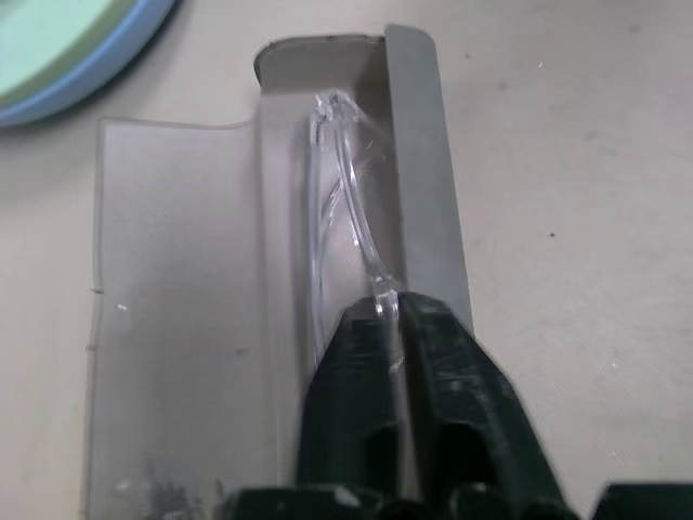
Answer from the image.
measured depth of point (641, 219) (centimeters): 13
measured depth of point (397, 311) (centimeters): 10
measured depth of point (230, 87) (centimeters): 16
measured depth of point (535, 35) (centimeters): 14
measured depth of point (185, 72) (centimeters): 17
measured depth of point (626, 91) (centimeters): 13
